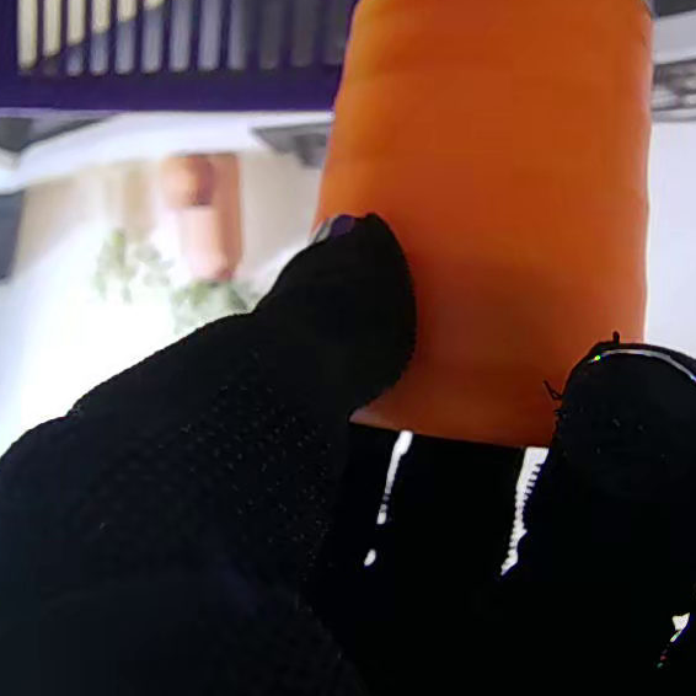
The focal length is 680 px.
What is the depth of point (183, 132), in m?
0.751
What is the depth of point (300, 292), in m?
0.097
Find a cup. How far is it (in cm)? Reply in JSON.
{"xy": [493, 167], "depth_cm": 11.8}
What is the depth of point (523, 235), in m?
0.117
